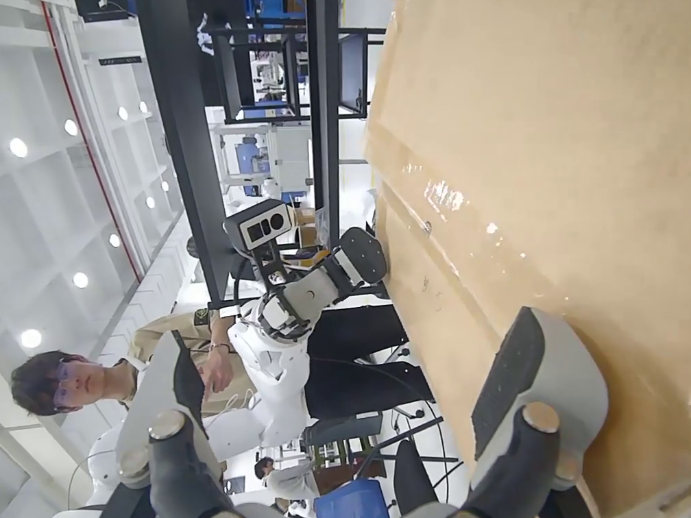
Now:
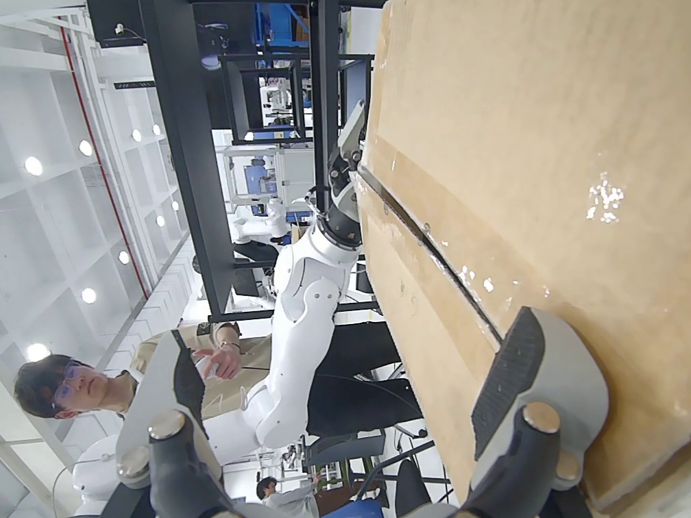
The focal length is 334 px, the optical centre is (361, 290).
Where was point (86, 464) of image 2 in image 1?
[99, 456]
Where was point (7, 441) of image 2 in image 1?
[5, 427]
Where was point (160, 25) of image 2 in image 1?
[152, 1]
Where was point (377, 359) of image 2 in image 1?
[376, 343]
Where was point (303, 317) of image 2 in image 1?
hidden
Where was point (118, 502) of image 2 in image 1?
on the gripper
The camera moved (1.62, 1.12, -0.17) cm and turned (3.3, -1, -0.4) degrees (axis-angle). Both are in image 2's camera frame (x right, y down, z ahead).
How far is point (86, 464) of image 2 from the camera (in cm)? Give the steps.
Same point in image 1: (99, 456)
Lens distortion: too large to triangulate
Depth ~ 47.2 cm
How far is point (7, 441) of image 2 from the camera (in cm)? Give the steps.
Same point in image 1: (5, 427)
Lens distortion: too large to triangulate
Depth ~ 230.5 cm
